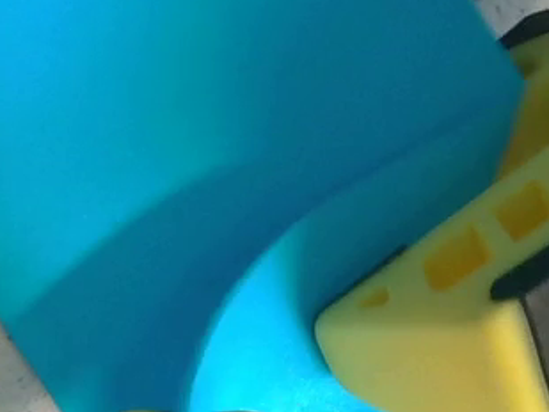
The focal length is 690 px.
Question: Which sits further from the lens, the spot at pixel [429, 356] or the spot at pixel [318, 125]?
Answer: spot at pixel [318, 125]

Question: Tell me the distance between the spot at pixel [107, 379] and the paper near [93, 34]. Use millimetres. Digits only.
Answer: 59

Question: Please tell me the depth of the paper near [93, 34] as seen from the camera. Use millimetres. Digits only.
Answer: 115

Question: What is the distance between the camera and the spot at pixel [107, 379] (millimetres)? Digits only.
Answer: 118

